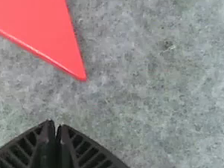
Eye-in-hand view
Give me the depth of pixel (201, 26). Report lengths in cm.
I'd estimate 15.0 centimeters.
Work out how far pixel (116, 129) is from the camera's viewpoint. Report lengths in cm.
13.9 centimeters or so.
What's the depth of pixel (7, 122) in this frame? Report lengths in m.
0.129 meters or so.
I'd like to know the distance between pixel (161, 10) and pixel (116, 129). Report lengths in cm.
Just about 5.4 centimeters.
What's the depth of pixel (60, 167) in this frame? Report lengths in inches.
Pixel (60, 167) sits about 4.6 inches away.
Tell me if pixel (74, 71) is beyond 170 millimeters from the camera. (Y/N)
N
